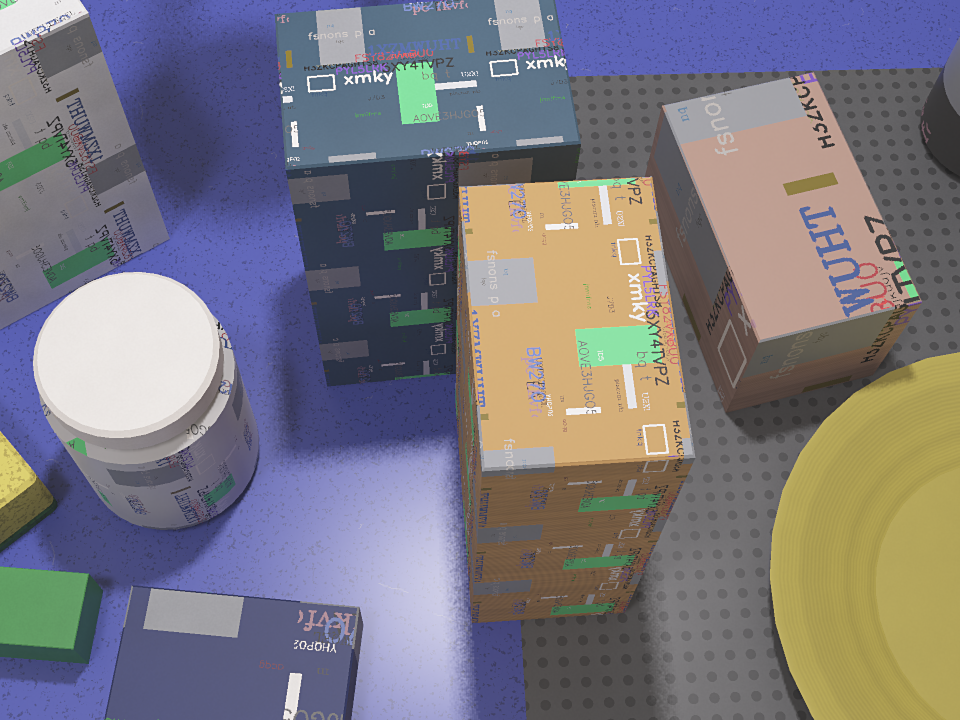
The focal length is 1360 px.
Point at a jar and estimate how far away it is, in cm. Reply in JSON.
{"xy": [147, 399], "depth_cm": 48.0}
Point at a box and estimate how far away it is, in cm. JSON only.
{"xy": [775, 242], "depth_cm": 54.8}
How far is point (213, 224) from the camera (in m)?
0.628
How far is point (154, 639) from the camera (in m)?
0.516
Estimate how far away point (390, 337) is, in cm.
55.7
